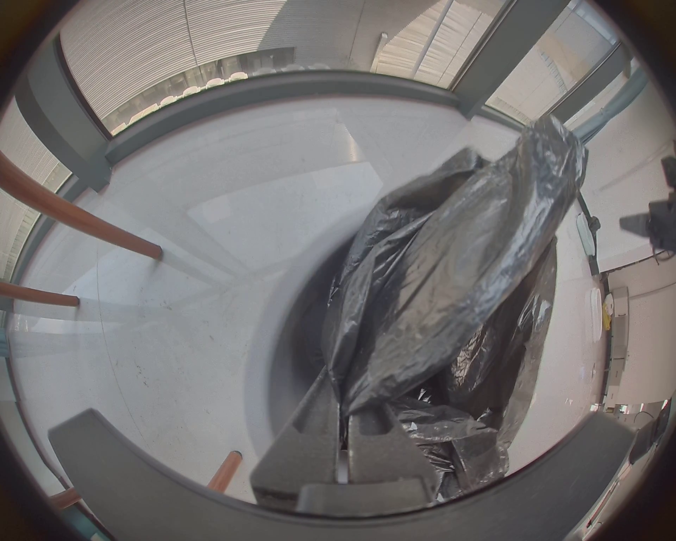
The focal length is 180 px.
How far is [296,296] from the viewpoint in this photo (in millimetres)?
327

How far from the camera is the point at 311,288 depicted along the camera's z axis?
33.6 centimetres

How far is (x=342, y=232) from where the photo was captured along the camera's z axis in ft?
1.245

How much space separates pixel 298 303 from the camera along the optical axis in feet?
1.065

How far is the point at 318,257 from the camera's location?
0.354 m

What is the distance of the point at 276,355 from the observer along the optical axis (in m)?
0.292
